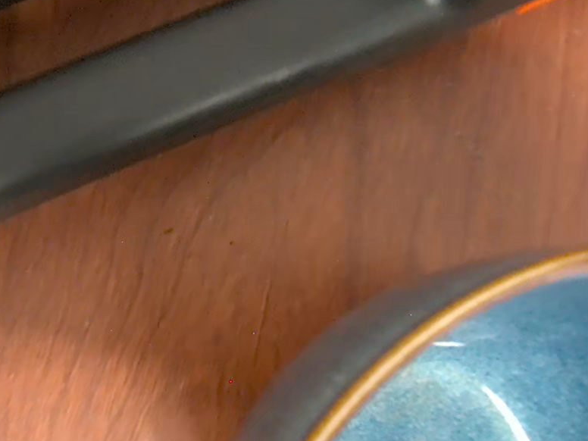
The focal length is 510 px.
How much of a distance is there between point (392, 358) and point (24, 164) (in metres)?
0.069

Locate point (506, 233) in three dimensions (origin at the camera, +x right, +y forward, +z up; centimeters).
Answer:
(6.3, 17.2, -0.6)

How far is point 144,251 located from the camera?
140 mm

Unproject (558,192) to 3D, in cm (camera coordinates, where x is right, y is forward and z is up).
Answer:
(7.9, 17.7, 0.5)

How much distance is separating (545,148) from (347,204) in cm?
6.4

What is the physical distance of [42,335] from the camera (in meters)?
0.131

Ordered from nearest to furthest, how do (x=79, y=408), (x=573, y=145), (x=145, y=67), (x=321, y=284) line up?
(x=145, y=67) → (x=79, y=408) → (x=321, y=284) → (x=573, y=145)

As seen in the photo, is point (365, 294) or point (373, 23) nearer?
point (373, 23)

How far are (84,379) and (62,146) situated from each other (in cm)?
7.2

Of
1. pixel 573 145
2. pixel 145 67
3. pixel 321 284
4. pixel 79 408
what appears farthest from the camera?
pixel 573 145

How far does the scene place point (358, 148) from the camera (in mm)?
159

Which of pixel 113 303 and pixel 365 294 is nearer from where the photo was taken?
pixel 113 303

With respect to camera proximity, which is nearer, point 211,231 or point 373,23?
point 373,23

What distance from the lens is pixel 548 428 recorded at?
153 millimetres

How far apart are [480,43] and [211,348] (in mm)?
114

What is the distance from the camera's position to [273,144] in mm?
152

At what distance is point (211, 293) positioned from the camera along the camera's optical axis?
5.71 inches

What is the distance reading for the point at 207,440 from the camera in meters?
0.142

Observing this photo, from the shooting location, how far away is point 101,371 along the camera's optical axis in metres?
0.135

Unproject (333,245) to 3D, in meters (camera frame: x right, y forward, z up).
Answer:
(0.010, 0.156, -0.008)

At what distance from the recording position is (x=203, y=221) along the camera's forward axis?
146 mm

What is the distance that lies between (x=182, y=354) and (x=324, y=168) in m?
0.065
